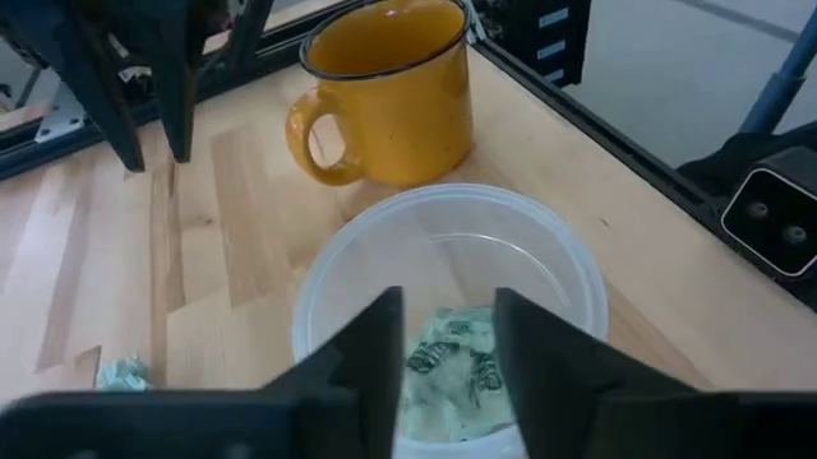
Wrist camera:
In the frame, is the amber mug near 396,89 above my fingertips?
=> yes
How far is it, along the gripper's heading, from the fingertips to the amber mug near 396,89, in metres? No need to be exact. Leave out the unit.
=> 0.16
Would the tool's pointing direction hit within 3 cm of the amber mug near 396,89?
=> no
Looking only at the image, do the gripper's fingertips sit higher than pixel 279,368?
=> yes
